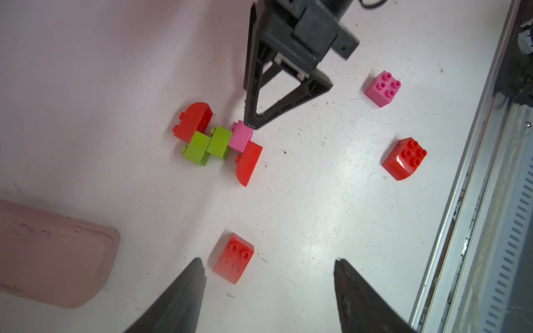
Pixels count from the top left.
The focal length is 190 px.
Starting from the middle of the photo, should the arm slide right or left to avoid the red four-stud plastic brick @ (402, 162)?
left
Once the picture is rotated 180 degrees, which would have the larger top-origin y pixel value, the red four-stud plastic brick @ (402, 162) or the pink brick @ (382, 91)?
the pink brick
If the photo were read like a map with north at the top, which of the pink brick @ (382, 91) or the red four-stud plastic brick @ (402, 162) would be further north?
the pink brick
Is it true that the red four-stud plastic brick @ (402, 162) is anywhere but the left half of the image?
yes
